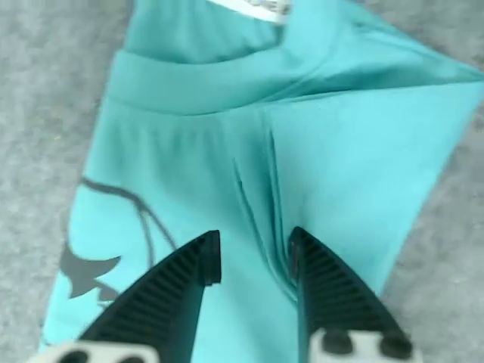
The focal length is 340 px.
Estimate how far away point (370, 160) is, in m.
0.133
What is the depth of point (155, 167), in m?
0.145
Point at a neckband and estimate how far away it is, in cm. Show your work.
Pixel: (220, 79)
Edges: (111, 98), (336, 33)
Size in the image = √((336 − 111)² + (98 − 33)²) = 234 px
Physical size ≈ 9.7 cm
Depth = focal length × physical size ÷ size in the image = 340 × 9.7 ÷ 234 = 14.1 cm
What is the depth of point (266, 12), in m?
0.136
